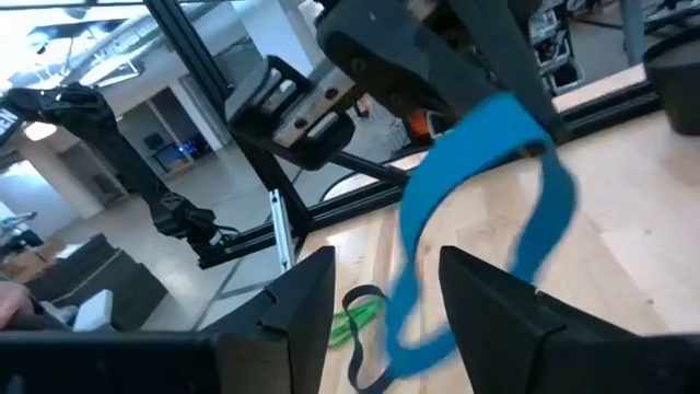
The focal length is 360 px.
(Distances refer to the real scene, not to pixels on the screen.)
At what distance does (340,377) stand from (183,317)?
255.8 centimetres

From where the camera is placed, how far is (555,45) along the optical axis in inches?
68.96

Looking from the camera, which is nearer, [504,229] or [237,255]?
[504,229]

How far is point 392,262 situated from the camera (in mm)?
474

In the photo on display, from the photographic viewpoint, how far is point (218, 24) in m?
4.513

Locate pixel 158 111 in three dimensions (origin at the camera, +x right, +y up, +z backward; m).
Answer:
(-2.773, 1.252, -5.028)

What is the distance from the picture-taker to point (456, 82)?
110mm

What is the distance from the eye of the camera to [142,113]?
196.11 inches

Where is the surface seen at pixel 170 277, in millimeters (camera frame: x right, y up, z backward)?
(-1724, -746, -3335)

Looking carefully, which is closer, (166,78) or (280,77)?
(280,77)

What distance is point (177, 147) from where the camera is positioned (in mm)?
5162

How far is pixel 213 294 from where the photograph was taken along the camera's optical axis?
261.2 cm

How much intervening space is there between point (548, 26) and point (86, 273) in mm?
3517

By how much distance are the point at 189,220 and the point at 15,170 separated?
5064mm

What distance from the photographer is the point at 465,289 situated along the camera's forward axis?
8.6 centimetres

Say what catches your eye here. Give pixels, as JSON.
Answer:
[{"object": "band", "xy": [514, 197]}]

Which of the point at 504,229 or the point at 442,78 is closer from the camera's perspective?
the point at 442,78

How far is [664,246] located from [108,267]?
3.378 meters
